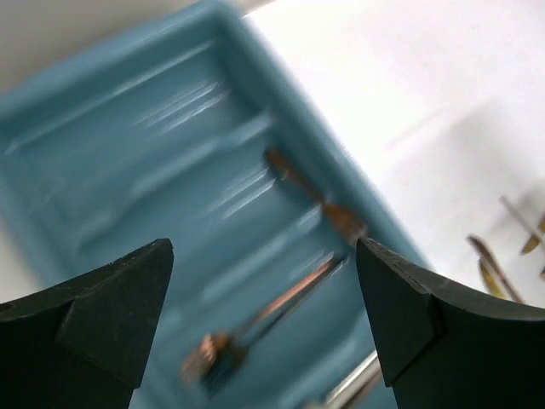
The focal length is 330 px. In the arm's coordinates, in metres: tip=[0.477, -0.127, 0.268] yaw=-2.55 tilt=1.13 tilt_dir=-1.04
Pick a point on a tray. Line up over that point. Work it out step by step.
Tray: pixel (133, 144)
Spot straight below the gripper: (242, 271)
Error right in the image ≈ -0.127 m
Error up in the image ≈ 0.144 m
Image right, in the arm's axes = (cos(yaw), sin(yaw)) = (cos(-2.55), sin(-2.55)) = (-0.830, -0.558)
Image up, in the arm's axes = (-sin(yaw), cos(yaw)) = (0.558, -0.830)
Move = error right × image right + error up × image up = -0.127 × (-0.830, -0.558) + 0.144 × (0.558, -0.830) = (0.186, -0.049) m
Target = tip + move = (0.477, -0.127) + (0.186, -0.049) = (0.663, -0.176) m
Length of the move = √(0.186² + (-0.049)²) = 0.192 m
Already lined up (within 0.02 m)? 0.192 ≥ 0.02, so no
